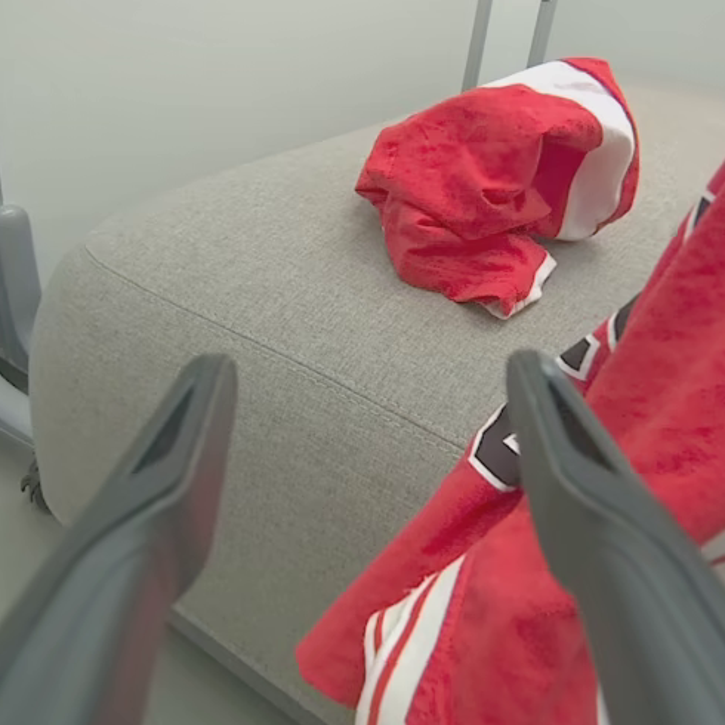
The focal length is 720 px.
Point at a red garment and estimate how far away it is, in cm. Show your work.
Pixel: (502, 170)
Edges: (390, 250), (633, 129)
Apparent size = sqrt((633 - 390)^2 + (250 - 129)^2) = 271 px
Actual size ≈ 15.3 cm
Depth = focal length * actual size / apparent size = 720 * 15.3 / 271 = 40.6 cm
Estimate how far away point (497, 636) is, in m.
0.167
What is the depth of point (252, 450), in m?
0.389
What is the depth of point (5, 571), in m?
0.632
